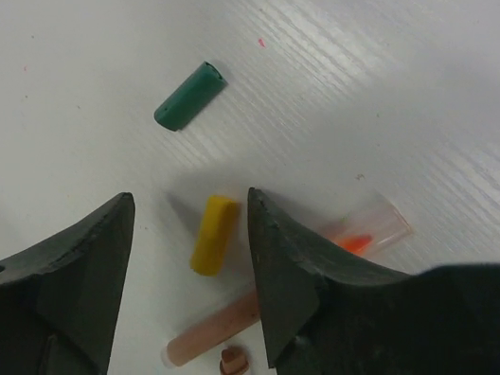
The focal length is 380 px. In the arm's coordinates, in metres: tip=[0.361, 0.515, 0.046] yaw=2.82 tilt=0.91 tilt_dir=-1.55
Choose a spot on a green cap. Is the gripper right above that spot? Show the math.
Green cap: pixel (189, 97)
Spot straight below the gripper: (200, 194)
Error right in the image ≈ 0.000 m
Error up in the image ≈ 0.040 m
Image right, in the arm's axes = (cos(yaw), sin(yaw)) = (cos(2.82), sin(2.82)) = (-0.949, 0.316)
Image up, in the arm's axes = (-sin(yaw), cos(yaw)) = (-0.316, -0.949)
Move = error right · image right + error up · image up = 0.000 · (-0.949, 0.316) + 0.040 · (-0.316, -0.949) = (-0.013, -0.038) m
Target = tip + move = (0.361, 0.515) + (-0.013, -0.038) = (0.348, 0.477) m
Length of the move = √((-0.013)² + (-0.038)²) = 0.040 m
Lined up (within 0.02 m)? 0.040 ≥ 0.02, so no
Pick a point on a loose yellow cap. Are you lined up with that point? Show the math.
Loose yellow cap: pixel (213, 234)
Spot straight below the gripper: (200, 194)
Error right in the image ≈ 0.007 m
Error up in the image ≈ -0.015 m
Image right, in the arm's axes = (cos(yaw), sin(yaw)) = (cos(2.82), sin(2.82)) = (-0.949, 0.316)
Image up, in the arm's axes = (-sin(yaw), cos(yaw)) = (-0.316, -0.949)
Move = error right · image right + error up · image up = 0.007 · (-0.949, 0.316) + (-0.015) · (-0.316, -0.949) = (-0.002, 0.016) m
Target = tip + move = (0.361, 0.515) + (-0.002, 0.016) = (0.359, 0.531) m
Length of the move = √((-0.002)² + 0.016²) = 0.016 m
Lined up (within 0.02 m)? 0.016 < 0.02, so yes
